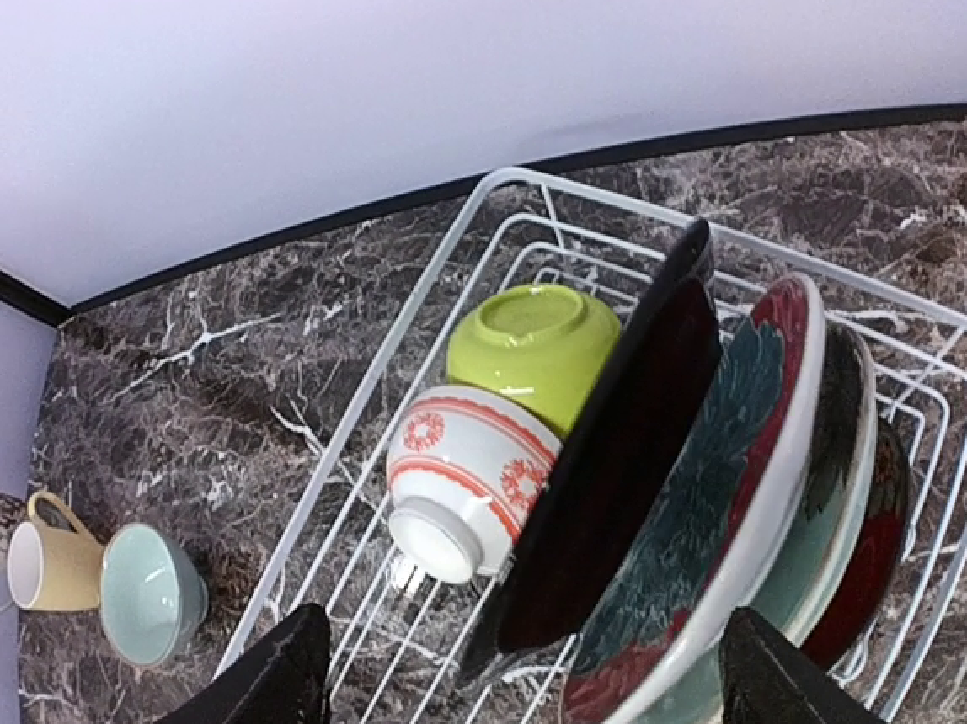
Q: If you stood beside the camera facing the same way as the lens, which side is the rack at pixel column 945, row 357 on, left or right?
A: Right.
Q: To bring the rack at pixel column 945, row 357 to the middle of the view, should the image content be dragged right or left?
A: Left.
